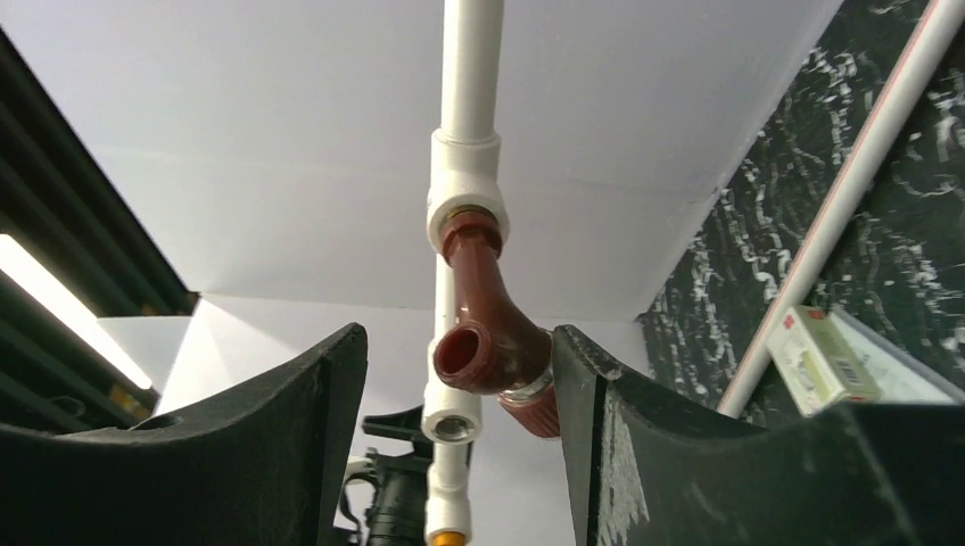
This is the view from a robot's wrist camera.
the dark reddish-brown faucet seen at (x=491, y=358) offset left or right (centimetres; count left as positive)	-1
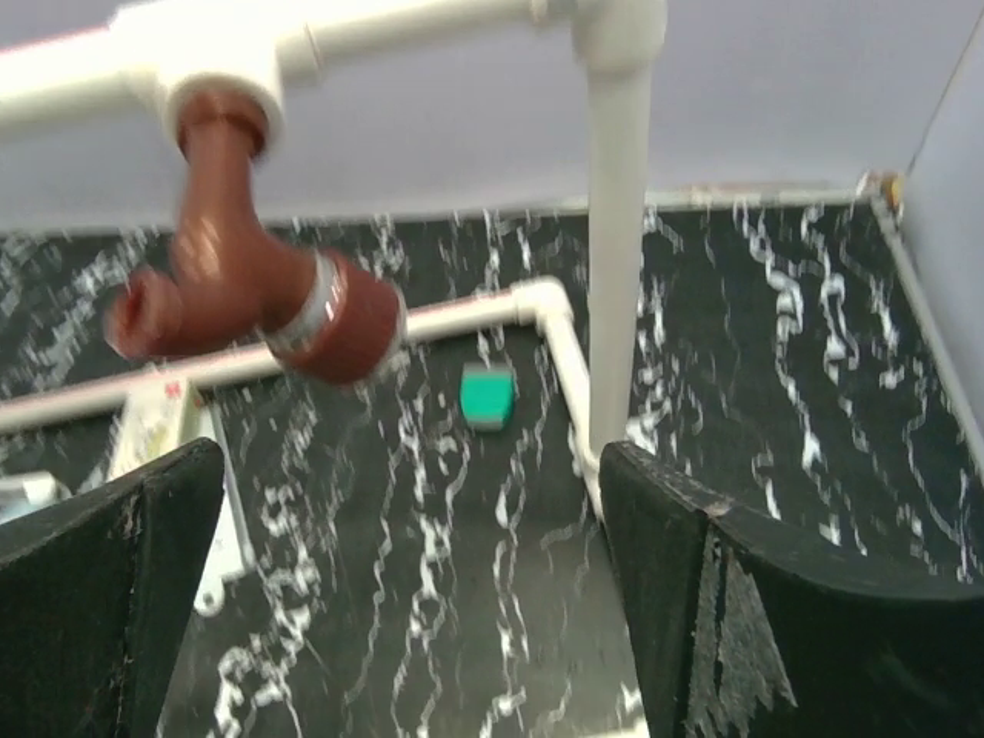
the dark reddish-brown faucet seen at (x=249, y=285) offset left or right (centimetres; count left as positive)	4
